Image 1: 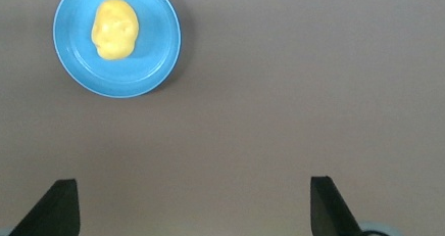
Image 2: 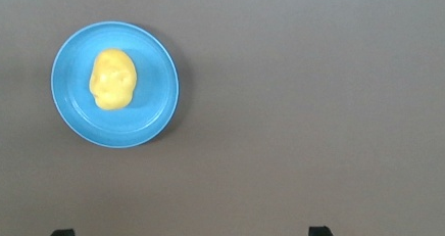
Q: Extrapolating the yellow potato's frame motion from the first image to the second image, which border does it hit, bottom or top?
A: Bottom.
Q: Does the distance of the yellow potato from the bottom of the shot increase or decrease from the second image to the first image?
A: Increase.
